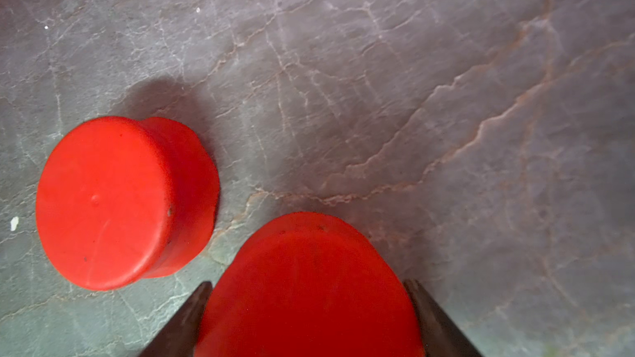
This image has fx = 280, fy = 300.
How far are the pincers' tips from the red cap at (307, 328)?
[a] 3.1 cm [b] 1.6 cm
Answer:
[a]
